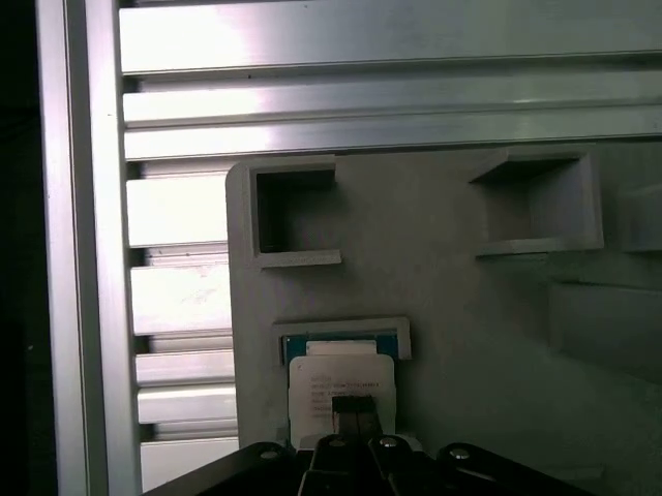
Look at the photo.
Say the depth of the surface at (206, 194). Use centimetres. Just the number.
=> 18.7
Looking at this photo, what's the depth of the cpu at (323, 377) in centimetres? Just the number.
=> 16.5
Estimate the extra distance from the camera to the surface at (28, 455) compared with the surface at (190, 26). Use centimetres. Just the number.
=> 83.3
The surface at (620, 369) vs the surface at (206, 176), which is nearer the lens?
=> surface at (620, 369)
